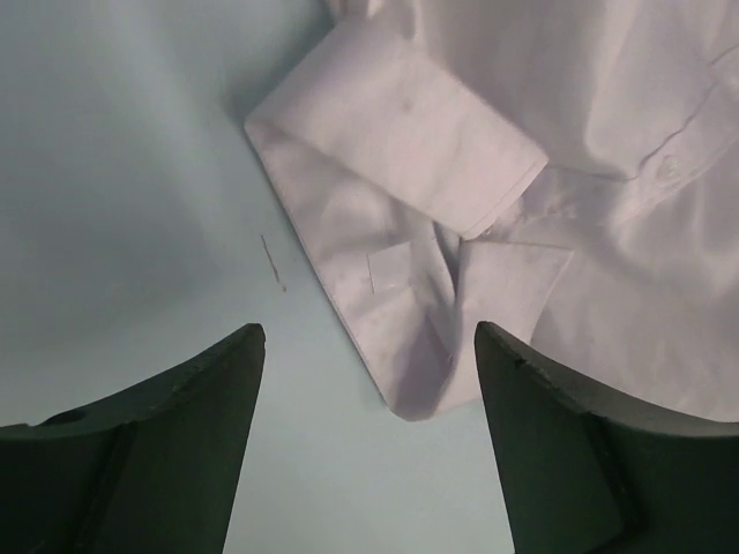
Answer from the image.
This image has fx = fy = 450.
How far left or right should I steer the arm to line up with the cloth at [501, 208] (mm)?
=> Just about 62 millimeters right.
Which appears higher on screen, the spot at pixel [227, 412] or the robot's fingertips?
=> In the picture, the robot's fingertips appear higher than the spot at pixel [227, 412].
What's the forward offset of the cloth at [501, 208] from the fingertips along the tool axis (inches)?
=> 3.1 inches from the fingertips.
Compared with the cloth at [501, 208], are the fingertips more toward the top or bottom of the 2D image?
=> The fingertips are closer to the bottom edge than the cloth at [501, 208].
